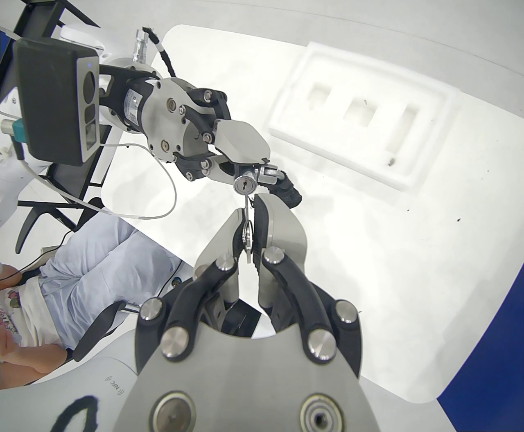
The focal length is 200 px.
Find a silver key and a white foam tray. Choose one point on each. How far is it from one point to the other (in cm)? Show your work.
Silver key: at (247, 234), depth ≈ 11.4 cm
White foam tray: at (360, 122), depth ≈ 38.2 cm
Offset in the image plane ≈ 28.2 cm
Depth offset = 38.2 - 11.4 = 26.8 cm
Straight-line distance = √(offset in the image plane² + depth offset²) = √(28.2² + 26.8²) = 38.9 cm
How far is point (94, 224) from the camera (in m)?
0.679
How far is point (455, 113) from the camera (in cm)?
35.5
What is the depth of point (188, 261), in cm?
51.2
